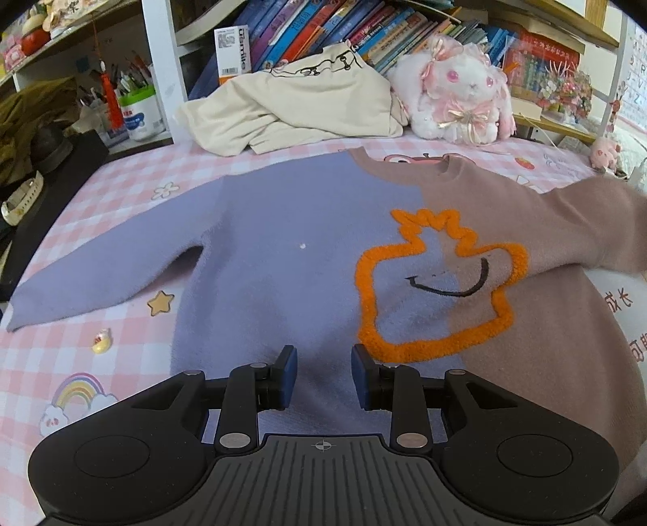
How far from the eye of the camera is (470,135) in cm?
40.5

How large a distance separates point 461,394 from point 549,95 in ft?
2.380

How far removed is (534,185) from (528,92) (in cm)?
32.1

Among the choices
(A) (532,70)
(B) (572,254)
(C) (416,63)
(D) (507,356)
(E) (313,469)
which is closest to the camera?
(E) (313,469)

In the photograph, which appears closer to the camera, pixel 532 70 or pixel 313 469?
pixel 313 469

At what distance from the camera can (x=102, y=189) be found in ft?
1.212

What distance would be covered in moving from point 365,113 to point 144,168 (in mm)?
357

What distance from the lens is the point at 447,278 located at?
212 millimetres

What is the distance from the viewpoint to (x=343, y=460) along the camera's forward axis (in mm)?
55

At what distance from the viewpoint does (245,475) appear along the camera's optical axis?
0.049 m

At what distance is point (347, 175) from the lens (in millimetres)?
323

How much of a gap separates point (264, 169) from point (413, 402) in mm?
312

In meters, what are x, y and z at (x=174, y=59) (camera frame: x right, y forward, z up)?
(-0.234, 0.335, 0.342)

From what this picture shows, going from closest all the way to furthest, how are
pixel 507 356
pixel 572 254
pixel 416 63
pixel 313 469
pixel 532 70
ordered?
pixel 313 469 < pixel 507 356 < pixel 572 254 < pixel 416 63 < pixel 532 70

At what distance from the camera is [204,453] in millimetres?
54

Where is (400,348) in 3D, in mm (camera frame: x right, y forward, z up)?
(49, 189, -45)

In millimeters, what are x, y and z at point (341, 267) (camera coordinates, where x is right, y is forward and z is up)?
(13, 237, 10)

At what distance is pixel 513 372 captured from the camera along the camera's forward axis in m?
0.175

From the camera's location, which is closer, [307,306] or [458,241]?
[307,306]

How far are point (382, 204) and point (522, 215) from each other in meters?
0.162

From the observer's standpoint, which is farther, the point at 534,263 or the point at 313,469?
the point at 534,263

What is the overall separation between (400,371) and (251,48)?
55.8cm

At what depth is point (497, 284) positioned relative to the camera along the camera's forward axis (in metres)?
0.210
